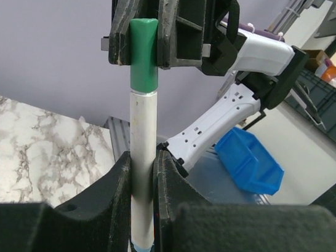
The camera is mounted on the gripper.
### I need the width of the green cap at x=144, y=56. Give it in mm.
10 mm

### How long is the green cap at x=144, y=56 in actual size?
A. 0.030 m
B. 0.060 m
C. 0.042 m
A

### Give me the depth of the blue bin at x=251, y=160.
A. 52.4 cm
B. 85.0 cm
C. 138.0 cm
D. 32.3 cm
B

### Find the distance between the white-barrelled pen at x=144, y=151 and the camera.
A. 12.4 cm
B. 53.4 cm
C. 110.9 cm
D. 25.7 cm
A

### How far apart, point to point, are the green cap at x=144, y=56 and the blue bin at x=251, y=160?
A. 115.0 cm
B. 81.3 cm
B

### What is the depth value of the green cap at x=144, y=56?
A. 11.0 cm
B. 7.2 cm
A

